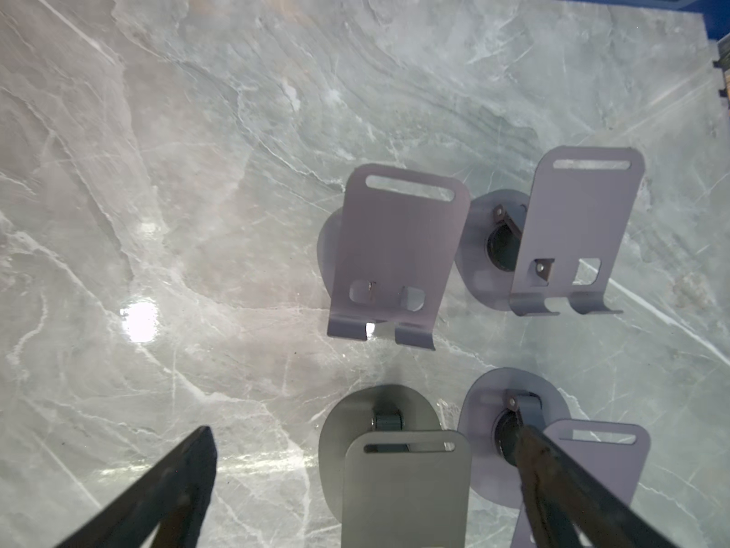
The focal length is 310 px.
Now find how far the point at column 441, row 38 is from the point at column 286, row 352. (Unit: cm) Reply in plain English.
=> ~26.2 centimetres
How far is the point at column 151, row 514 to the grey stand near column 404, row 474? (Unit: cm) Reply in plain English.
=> Around 10.4 centimetres.
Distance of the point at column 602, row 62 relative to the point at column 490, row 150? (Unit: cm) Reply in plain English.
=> 13.8 centimetres
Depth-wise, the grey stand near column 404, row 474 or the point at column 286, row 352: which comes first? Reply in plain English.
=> It's the grey stand near column 404, row 474.
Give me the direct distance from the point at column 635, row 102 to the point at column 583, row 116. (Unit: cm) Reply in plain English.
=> Roughly 5.5 centimetres in a straight line.
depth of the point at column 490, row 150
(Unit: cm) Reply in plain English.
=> Looks like 24.2 centimetres.
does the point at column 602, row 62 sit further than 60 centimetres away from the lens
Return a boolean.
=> false
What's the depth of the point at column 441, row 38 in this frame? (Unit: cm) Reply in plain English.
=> About 25.0 centimetres.
